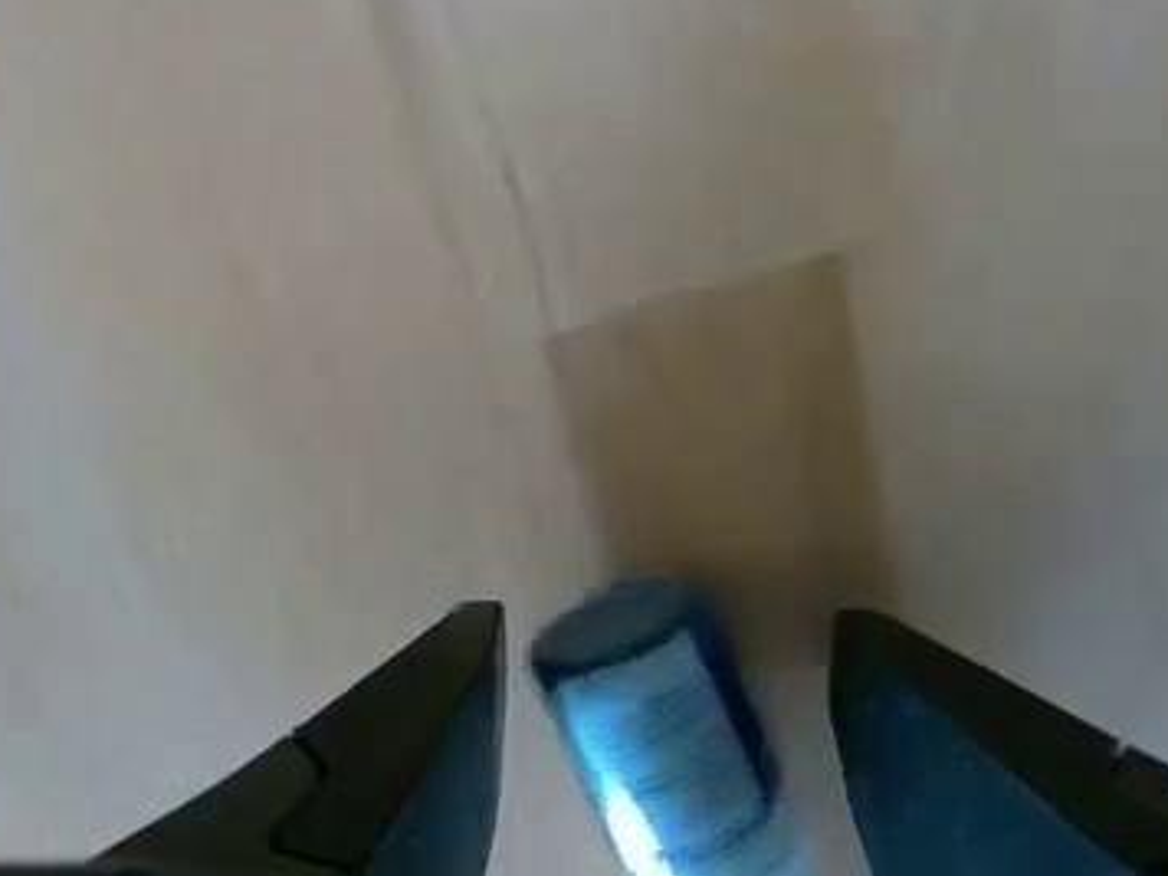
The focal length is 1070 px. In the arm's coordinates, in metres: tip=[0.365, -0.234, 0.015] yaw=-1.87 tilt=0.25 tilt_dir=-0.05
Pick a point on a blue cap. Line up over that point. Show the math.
Blue cap: at (621, 631)
Spot straight below the gripper: (688, 663)
Offset right in the picture ~ -0.007 m
Offset up in the picture ~ 0.005 m
Picture right, in the arm's axes = (cos(yaw), sin(yaw)) = (cos(-1.87), sin(-1.87)) = (-0.295, -0.956)
Picture up, in the arm's axes = (-sin(yaw), cos(yaw)) = (0.956, -0.295)
Move = offset right * picture right + offset up * picture up = -0.007 * (-0.295, -0.956) + 0.005 * (0.956, -0.295) = (0.007, 0.005) m
New position = tip + move = (0.365, -0.234) + (0.007, 0.005) = (0.372, -0.229) m
Distance to move = sqrt(0.007**2 + 0.005**2) = 0.009 m
Already lined up (within 0.02 m)? 0.009 < 0.02, so yes
